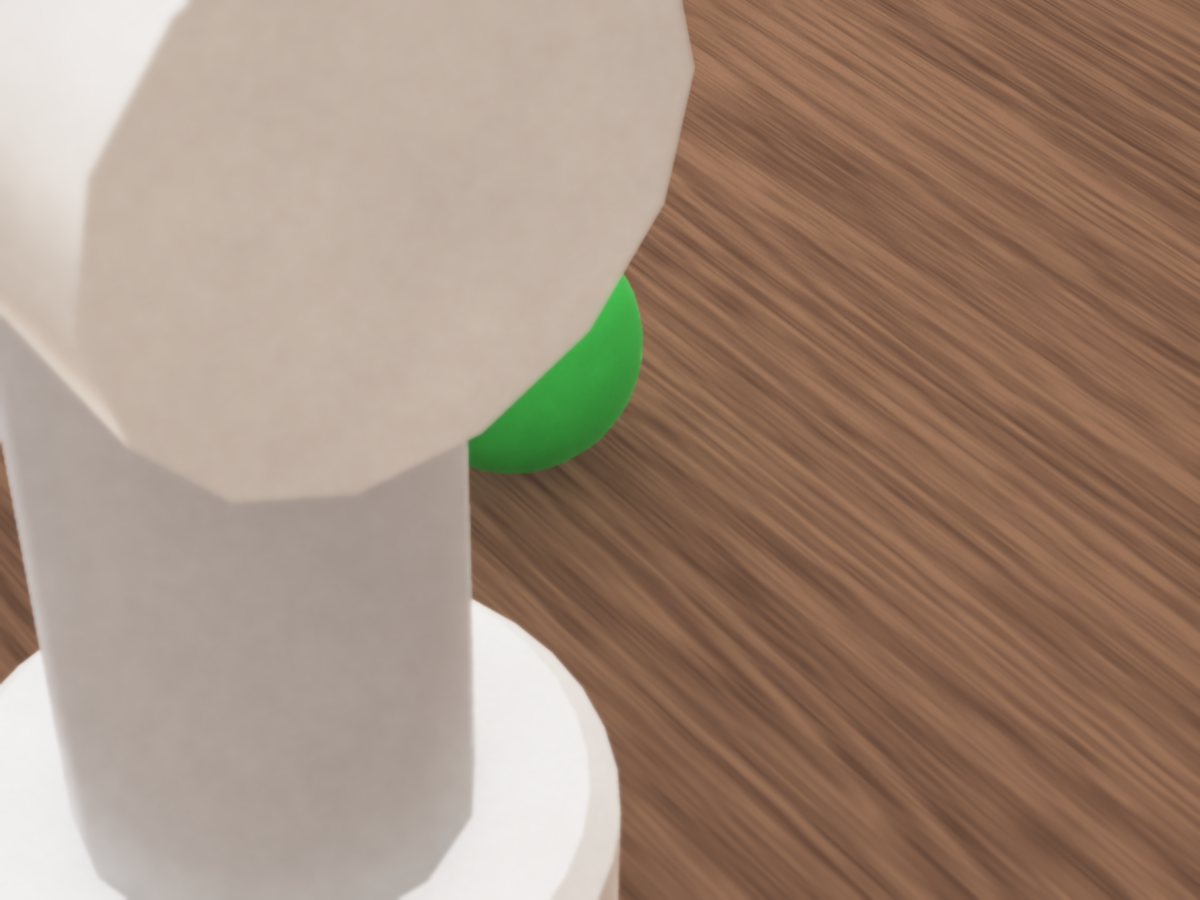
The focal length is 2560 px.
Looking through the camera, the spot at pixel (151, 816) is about 295 millimeters away.
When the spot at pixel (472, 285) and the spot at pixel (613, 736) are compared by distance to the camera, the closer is the spot at pixel (472, 285).
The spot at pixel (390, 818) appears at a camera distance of 302 millimeters.
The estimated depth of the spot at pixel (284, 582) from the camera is 270 millimeters.
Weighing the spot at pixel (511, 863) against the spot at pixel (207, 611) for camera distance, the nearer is the spot at pixel (207, 611).
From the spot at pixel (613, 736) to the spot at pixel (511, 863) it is 65 millimeters.
